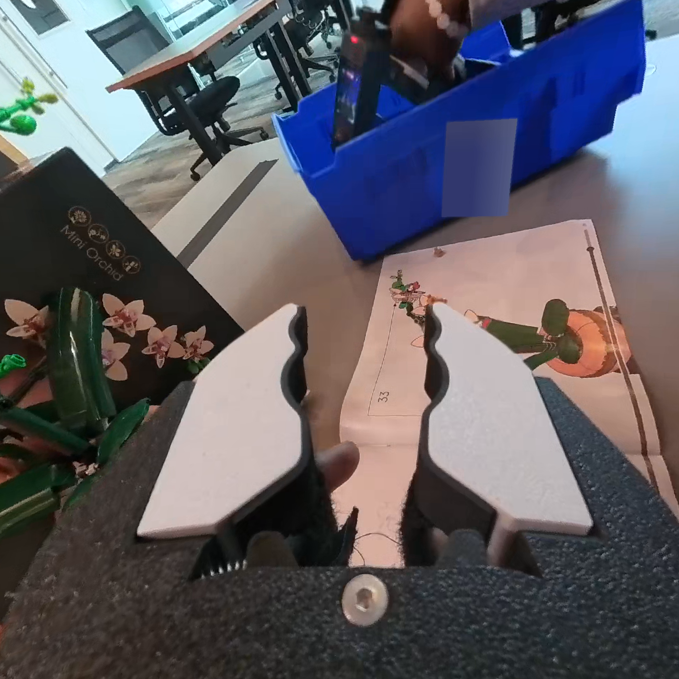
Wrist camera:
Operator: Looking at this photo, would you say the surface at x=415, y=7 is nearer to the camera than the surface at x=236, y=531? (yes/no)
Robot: no
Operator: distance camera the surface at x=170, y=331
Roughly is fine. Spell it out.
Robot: thirty-one centimetres
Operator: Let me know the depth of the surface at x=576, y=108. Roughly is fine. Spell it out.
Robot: thirty centimetres
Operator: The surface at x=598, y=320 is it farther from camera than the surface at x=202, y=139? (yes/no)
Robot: no
